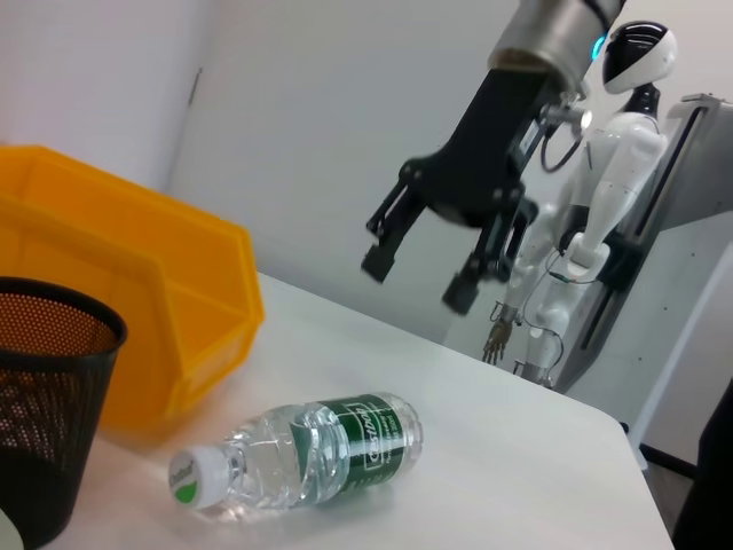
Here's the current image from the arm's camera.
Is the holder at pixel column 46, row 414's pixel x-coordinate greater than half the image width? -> no
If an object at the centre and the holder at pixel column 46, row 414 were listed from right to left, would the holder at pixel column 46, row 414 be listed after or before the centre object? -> after
